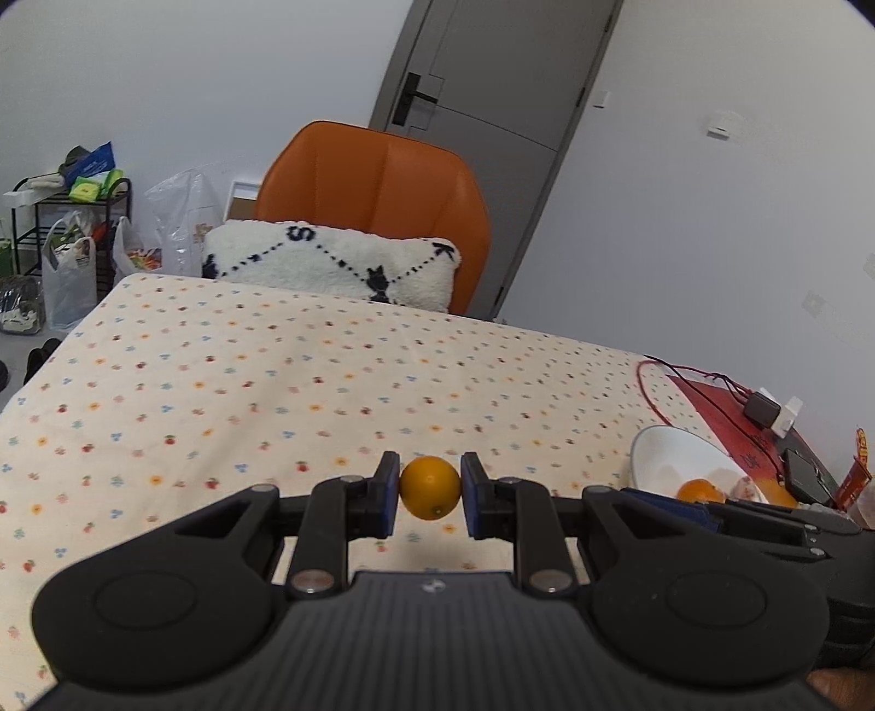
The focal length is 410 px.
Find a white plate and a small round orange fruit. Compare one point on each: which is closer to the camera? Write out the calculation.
White plate: at (670, 458), depth ≈ 32.7 cm
Small round orange fruit: at (430, 487), depth ≈ 13.3 cm
Depths: 13.3 < 32.7
Closer to the camera: small round orange fruit
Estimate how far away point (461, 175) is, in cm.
79.7
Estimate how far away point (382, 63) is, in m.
1.292
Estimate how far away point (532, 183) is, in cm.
172.9
